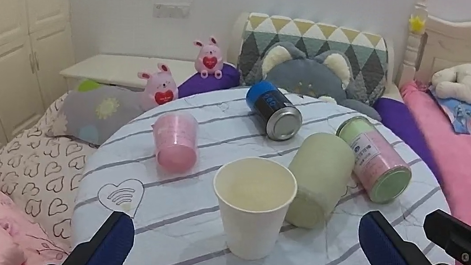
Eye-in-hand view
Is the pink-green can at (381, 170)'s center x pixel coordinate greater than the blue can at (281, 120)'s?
yes
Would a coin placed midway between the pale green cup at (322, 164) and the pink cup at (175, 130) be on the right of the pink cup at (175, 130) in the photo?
yes
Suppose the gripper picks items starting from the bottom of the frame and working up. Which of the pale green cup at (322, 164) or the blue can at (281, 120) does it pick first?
the pale green cup
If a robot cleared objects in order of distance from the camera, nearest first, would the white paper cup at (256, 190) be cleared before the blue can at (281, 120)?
yes
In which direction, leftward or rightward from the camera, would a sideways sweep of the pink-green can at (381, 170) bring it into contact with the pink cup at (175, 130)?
leftward
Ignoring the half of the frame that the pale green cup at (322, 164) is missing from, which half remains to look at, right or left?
right
